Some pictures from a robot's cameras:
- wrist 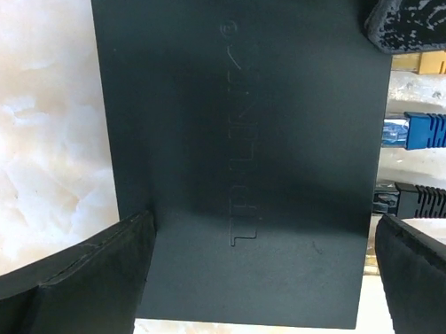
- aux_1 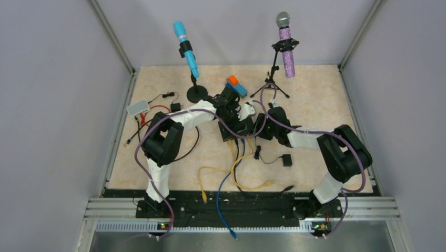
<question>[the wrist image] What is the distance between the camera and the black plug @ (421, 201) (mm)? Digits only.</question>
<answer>145</answer>
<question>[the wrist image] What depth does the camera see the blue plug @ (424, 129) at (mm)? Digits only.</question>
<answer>136</answer>
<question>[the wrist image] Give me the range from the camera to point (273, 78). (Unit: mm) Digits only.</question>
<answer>130</answer>
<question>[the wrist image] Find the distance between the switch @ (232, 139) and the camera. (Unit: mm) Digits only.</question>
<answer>139</answer>
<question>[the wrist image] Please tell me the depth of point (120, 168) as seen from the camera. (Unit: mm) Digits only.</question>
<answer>148</answer>
